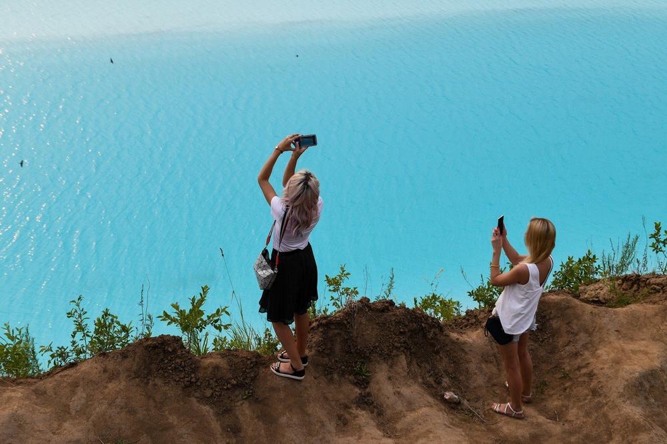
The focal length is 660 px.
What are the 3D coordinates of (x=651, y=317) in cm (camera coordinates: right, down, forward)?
(248, 74, 514)

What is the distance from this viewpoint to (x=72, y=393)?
4059 millimetres

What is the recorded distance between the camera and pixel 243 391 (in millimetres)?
4324

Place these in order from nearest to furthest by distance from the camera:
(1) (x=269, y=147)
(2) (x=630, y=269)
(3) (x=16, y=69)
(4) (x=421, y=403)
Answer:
(4) (x=421, y=403) → (2) (x=630, y=269) → (1) (x=269, y=147) → (3) (x=16, y=69)

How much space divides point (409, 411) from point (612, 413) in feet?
4.43

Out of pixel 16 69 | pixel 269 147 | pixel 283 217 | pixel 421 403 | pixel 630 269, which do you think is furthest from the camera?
pixel 16 69

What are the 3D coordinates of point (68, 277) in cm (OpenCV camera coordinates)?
(-343, 72, 854)

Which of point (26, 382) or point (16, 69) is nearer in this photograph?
point (26, 382)

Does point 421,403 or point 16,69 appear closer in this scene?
point 421,403

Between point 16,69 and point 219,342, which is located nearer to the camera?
point 219,342

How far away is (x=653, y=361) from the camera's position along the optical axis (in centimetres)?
472

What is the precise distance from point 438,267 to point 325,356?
15.2 feet

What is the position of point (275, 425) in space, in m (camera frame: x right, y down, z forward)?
(-0.37, 1.29, 4.20)

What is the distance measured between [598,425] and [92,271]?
258 inches

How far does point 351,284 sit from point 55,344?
3.62 meters

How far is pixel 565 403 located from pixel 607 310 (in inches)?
38.8

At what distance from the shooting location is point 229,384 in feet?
14.2

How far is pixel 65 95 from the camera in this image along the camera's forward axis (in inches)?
498

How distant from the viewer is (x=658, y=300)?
5340 mm

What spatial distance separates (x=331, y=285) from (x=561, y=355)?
185 centimetres

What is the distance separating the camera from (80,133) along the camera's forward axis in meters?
11.5

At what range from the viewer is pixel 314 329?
4.77 m

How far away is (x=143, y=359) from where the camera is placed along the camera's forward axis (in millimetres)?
4258
